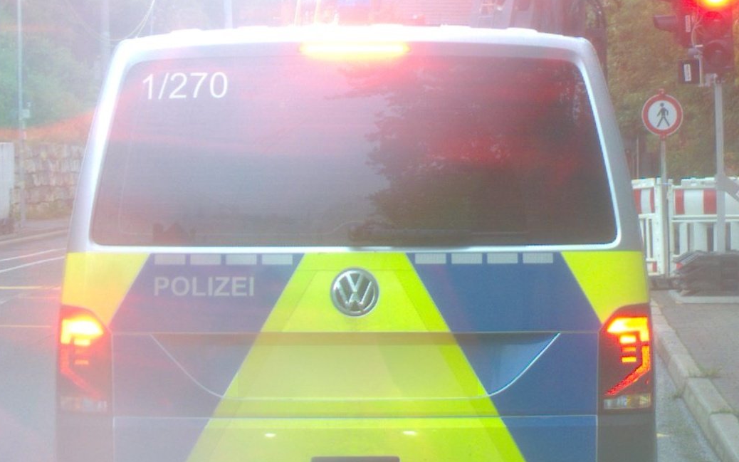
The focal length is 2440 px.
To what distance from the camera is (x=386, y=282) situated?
6.97m

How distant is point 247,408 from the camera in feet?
23.0

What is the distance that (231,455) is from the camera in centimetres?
700

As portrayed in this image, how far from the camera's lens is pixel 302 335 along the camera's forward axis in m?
7.00

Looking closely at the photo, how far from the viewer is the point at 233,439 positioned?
6988mm

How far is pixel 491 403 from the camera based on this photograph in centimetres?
700

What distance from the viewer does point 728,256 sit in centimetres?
2221

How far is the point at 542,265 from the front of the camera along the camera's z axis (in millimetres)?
7007

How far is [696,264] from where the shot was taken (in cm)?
2273
